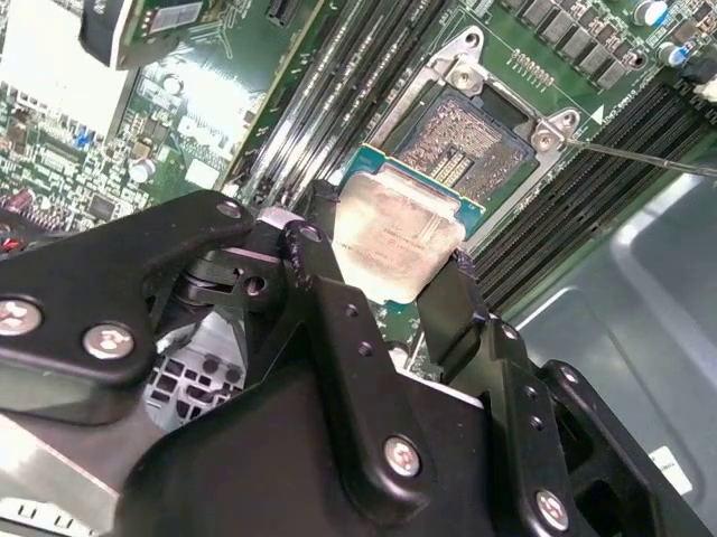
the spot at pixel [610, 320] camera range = 204 millimeters
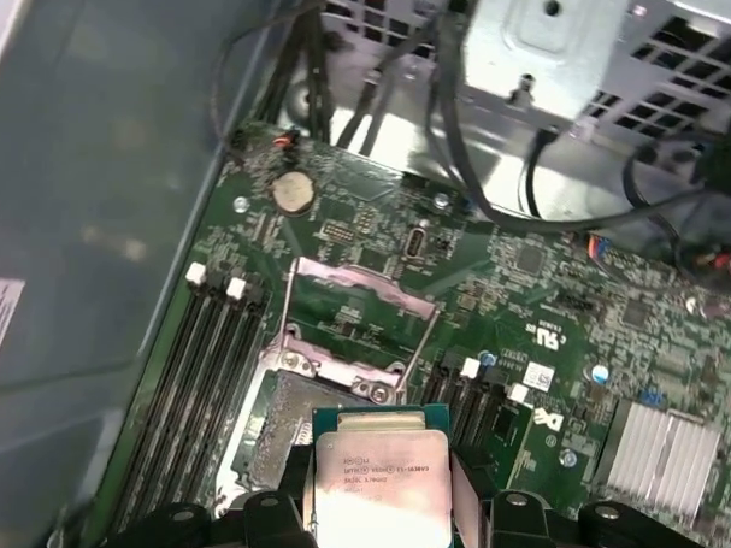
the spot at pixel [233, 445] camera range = 231 millimeters
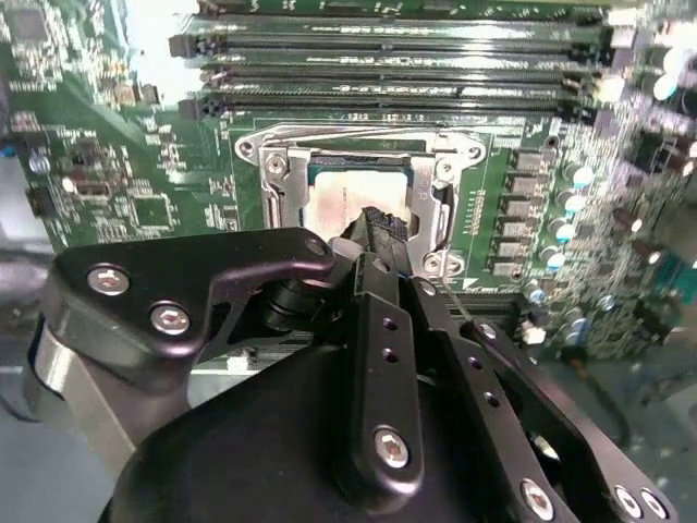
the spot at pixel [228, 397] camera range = 66 millimeters
